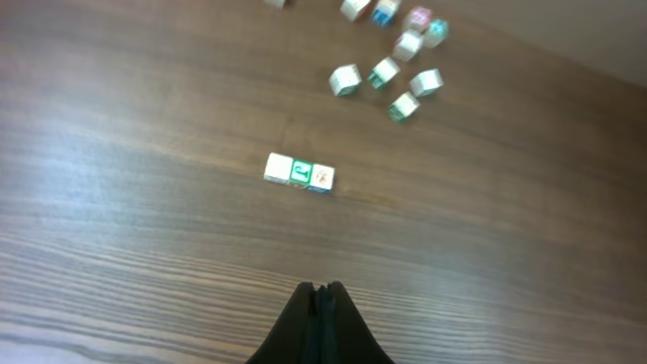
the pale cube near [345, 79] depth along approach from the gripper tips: 440 mm.
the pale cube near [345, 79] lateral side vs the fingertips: Right.
